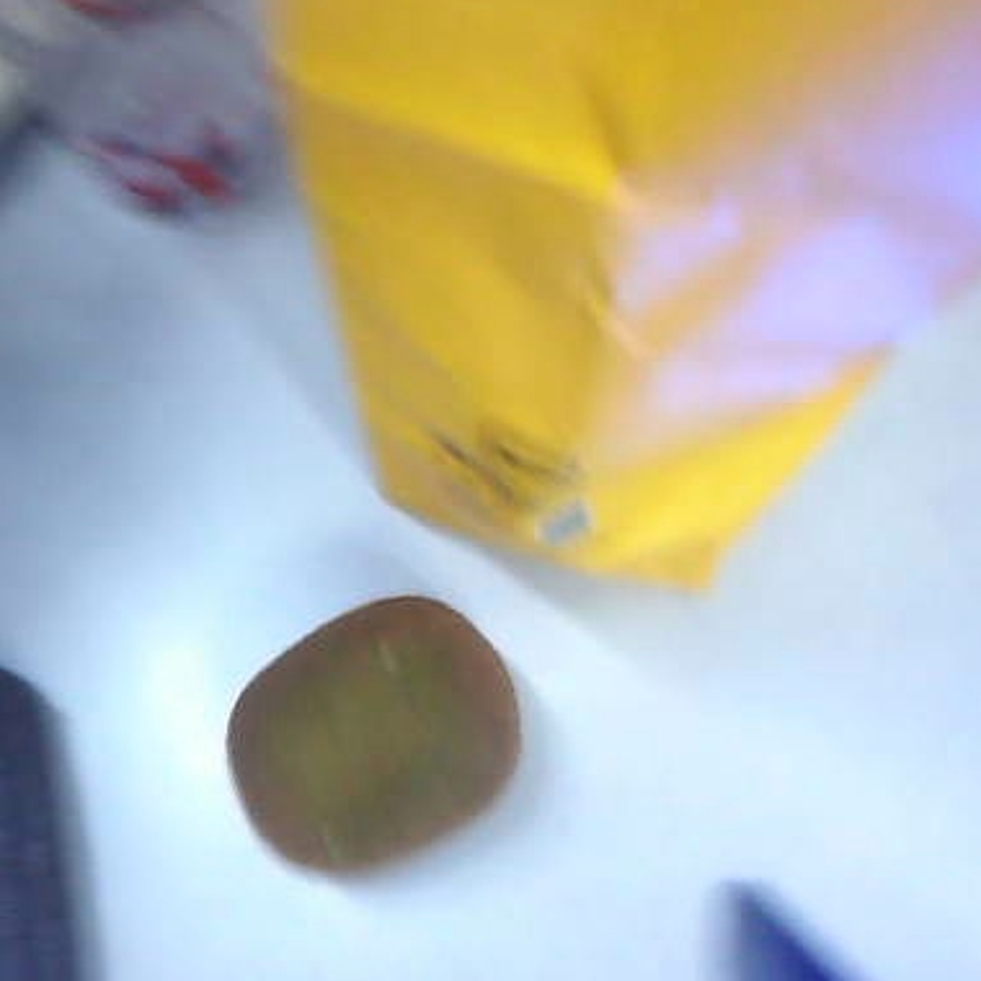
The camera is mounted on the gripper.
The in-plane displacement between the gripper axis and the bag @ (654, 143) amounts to 3.8 cm to the right and 4.3 cm up.
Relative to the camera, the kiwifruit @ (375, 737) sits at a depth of 27.4 cm.
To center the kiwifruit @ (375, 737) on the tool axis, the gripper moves 0.4 cm to the right and 11.7 cm down.
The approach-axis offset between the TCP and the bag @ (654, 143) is 6.5 cm.
